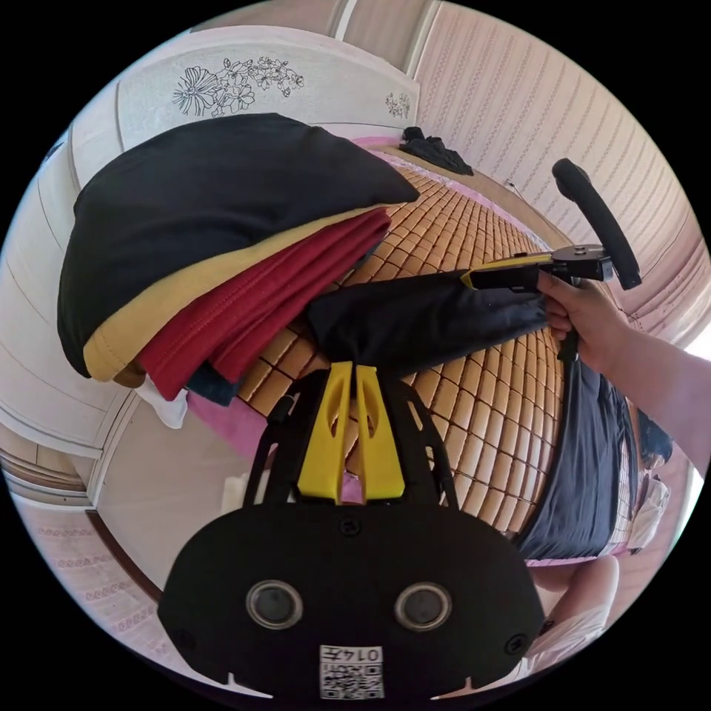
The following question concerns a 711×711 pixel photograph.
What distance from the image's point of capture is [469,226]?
0.420m

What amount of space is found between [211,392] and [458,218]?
619 mm

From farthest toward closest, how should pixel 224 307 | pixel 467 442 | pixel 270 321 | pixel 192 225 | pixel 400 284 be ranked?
pixel 400 284 → pixel 467 442 → pixel 270 321 → pixel 224 307 → pixel 192 225

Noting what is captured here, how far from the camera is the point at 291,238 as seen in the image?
0.137 m

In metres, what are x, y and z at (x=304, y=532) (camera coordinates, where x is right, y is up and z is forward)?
(-0.014, -0.045, 0.043)

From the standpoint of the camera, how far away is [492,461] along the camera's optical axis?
0.189 m

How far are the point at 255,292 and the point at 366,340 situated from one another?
0.120m

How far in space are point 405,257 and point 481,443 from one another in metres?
0.279

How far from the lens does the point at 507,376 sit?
239mm

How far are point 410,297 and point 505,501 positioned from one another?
27.1cm

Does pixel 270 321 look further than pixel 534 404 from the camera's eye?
No

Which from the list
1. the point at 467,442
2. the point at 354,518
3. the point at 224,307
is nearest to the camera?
the point at 354,518

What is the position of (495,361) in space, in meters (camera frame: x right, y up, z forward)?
(0.186, 0.002, 0.245)

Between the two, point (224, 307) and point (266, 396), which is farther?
point (266, 396)

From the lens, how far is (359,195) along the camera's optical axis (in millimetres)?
137

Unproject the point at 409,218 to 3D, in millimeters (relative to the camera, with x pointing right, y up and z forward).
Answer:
(107, 300, 366)

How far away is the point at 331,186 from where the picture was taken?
12.3 centimetres

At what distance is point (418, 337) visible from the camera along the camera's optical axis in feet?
0.754

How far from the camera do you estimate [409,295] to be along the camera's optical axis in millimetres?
250

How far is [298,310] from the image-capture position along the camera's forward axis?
0.173 meters

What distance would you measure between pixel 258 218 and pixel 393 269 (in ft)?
0.694

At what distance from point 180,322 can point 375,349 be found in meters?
0.173

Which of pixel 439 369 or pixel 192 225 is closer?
pixel 192 225
